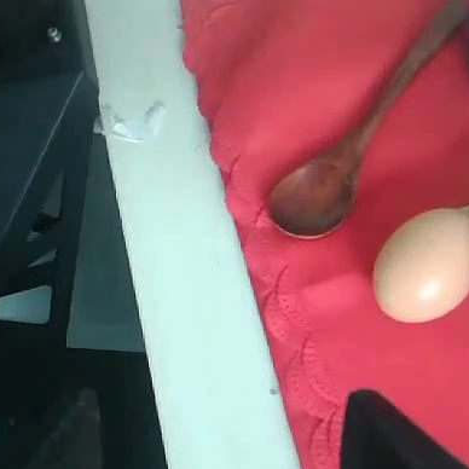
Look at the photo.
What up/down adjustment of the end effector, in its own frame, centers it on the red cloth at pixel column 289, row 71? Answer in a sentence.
The gripper's vertical error to the red cloth at pixel column 289, row 71, expressed in its own frame, is 2.3 inches up.
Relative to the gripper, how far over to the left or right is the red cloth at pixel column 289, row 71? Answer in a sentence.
The left/right gap between the gripper fingers and the red cloth measures 1.7 inches right.
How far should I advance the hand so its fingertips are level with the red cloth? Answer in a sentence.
Counting only the direction the gripper points, the red cloth is ahead of the jaw tips by 10.6 inches.
